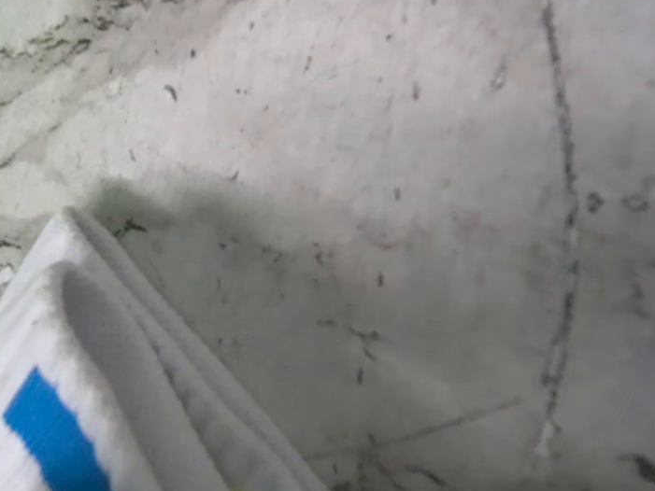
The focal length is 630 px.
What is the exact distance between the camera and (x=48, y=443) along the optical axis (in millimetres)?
96

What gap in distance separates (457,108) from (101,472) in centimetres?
7.7

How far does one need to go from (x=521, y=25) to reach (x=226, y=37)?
51 millimetres

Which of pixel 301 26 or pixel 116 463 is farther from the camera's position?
pixel 301 26

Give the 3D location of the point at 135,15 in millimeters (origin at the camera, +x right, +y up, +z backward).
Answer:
(-41, 45, -125)

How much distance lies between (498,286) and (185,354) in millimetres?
52

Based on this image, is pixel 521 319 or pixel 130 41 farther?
pixel 130 41

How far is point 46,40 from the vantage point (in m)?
0.132

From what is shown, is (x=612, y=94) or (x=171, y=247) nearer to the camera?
(x=612, y=94)

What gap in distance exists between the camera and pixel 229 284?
115 mm

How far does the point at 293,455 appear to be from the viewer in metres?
0.107

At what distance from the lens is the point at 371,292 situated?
0.351 feet

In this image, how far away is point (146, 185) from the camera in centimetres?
12.2

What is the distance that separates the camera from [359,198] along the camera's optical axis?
109 millimetres

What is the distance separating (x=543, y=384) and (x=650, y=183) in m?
0.030

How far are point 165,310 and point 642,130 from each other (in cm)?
7.9

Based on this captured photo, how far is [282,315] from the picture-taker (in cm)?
11.1

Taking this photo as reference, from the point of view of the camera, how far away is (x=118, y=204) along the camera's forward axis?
0.124 meters

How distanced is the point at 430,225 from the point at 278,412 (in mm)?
39

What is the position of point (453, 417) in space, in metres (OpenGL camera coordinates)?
(0.018, -0.024, -0.102)

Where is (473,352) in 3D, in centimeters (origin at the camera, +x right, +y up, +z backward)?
(2.0, -1.5, -10.2)
